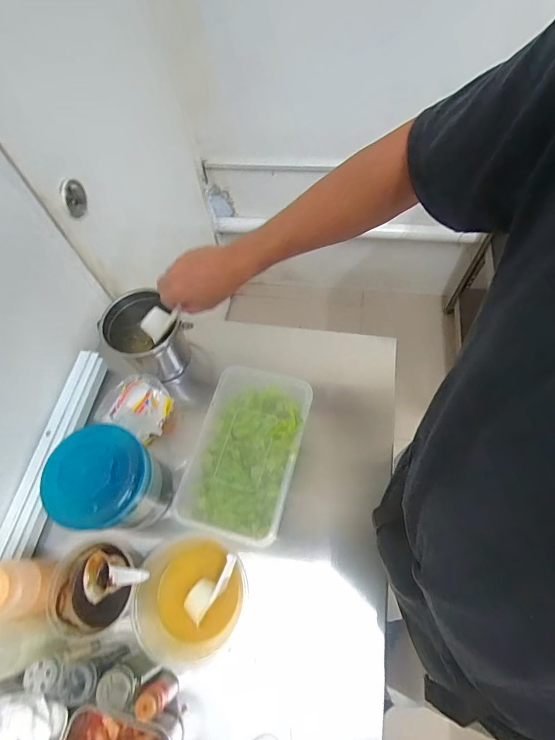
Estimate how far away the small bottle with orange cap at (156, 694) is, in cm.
47.8
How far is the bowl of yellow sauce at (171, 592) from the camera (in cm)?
52.1
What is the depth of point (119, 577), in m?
0.498
